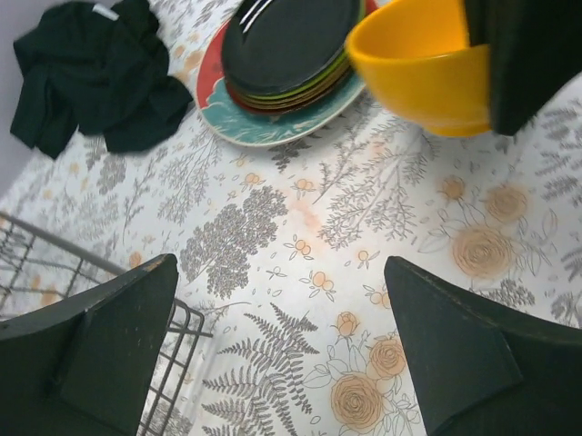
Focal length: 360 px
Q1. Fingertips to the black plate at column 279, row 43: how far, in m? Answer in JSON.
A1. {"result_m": 0.279}

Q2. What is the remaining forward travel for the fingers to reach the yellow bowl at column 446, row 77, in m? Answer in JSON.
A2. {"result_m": 0.058}

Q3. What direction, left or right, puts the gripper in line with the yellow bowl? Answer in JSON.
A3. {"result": "right"}

